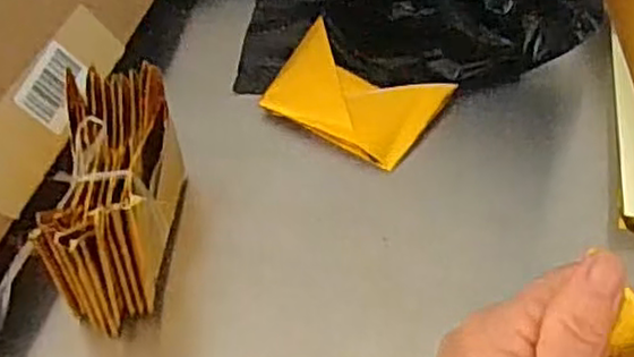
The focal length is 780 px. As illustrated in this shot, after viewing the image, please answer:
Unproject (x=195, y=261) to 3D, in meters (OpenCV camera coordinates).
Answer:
(-0.063, 0.043, 0.423)

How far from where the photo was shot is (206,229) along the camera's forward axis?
1.426 ft

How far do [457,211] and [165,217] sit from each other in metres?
0.155

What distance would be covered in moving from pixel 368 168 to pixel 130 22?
7.10 inches

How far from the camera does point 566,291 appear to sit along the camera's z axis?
0.268m

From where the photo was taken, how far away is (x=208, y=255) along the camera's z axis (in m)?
0.423

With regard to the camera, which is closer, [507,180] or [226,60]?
[507,180]

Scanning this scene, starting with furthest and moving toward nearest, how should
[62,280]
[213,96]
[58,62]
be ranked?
1. [213,96]
2. [58,62]
3. [62,280]

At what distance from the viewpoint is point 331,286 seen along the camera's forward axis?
398mm

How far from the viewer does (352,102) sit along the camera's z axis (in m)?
0.464

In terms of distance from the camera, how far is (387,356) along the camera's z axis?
14.33 inches

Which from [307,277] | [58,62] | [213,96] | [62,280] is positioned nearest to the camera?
[62,280]

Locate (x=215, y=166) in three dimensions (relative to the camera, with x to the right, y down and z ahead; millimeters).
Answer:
(-58, -7, 461)

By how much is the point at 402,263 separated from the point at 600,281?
14.8 centimetres

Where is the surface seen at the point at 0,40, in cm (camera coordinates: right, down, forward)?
(-16.1, -7.1, 41.9)

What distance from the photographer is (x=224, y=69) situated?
20.15 inches

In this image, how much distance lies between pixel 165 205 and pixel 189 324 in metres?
0.063

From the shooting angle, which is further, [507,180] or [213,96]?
[213,96]

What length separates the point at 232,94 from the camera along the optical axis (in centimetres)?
49.7

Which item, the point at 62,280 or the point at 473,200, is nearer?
the point at 62,280

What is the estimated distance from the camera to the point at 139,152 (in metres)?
0.396

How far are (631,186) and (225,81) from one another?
0.257 m

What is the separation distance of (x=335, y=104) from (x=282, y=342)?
151mm
